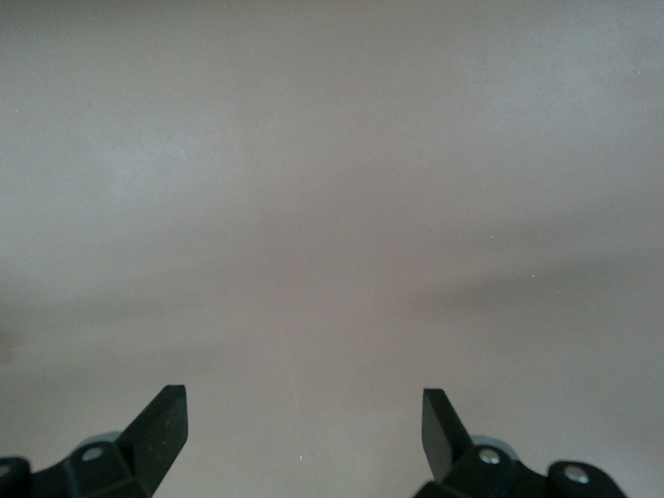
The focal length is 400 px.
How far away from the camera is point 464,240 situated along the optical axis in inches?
21.07

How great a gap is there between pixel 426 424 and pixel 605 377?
0.559 meters

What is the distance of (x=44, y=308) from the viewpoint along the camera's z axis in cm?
56.6

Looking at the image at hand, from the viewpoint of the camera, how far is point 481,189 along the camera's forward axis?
0.522 meters

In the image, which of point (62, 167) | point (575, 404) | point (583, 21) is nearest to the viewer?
point (583, 21)

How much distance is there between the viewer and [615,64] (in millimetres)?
490

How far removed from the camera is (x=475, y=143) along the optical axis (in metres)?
0.512

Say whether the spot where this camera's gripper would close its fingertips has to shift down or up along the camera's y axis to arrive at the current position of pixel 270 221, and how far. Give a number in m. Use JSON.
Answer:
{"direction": "up", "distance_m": 0.099}

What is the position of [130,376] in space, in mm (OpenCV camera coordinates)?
(-298, 183, 581)

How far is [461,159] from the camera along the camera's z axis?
20.31 inches

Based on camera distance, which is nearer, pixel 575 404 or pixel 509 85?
pixel 509 85

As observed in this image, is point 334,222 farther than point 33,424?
No

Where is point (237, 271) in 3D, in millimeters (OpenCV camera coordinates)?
(-134, 28, 550)

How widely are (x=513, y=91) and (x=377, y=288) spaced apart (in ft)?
1.001

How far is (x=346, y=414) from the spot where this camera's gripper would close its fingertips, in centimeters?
45.9

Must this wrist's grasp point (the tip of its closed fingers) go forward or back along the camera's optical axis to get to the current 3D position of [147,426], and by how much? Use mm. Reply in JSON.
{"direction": "back", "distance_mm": 44}

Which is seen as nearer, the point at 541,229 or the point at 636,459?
the point at 541,229

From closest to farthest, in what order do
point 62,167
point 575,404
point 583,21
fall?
point 583,21 → point 62,167 → point 575,404

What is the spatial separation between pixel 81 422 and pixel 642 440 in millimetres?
830

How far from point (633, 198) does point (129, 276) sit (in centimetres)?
68.4

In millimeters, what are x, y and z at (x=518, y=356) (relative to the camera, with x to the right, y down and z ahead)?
(259, 149, 563)

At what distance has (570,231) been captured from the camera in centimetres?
53.0

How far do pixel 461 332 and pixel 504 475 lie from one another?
48.4cm

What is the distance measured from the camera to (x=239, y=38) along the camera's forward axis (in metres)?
0.494

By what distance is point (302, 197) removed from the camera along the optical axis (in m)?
0.529

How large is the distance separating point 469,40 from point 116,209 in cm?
50.4

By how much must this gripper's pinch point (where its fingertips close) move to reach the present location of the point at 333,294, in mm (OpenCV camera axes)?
(9, 0, 389)
